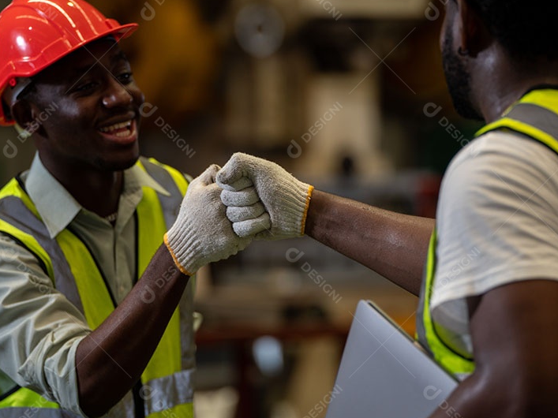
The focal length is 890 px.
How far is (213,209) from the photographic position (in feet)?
7.38

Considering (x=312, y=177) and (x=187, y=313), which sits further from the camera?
(x=312, y=177)

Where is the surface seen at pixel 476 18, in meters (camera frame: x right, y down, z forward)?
(0.37, -0.36, 1.70)

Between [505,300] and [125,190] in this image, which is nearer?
[505,300]

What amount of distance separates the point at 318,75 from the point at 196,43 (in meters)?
1.12

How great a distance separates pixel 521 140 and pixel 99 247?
1.37 m

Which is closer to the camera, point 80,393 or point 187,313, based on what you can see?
point 80,393

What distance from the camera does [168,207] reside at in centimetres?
272

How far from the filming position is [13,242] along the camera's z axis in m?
2.34

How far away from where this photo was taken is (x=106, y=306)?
8.14ft

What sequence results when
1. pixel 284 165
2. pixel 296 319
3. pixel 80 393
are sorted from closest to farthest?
pixel 80 393 → pixel 296 319 → pixel 284 165

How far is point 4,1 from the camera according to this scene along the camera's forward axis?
35.8 ft

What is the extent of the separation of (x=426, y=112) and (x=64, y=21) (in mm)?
7566

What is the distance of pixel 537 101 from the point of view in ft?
5.38

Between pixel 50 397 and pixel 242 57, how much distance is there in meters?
6.27

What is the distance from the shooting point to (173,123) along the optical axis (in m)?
8.19

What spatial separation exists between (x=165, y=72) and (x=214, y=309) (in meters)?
2.67

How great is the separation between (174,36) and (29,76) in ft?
17.2

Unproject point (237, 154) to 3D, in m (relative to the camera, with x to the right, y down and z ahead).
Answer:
(-0.11, -0.14, 2.26)

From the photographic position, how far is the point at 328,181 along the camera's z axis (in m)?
7.79

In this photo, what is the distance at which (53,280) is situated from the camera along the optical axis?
2376 millimetres

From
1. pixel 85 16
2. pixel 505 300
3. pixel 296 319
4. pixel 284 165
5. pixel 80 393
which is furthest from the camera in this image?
pixel 284 165

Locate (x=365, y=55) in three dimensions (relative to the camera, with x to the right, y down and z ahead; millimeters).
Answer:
(774, -1371, 7945)
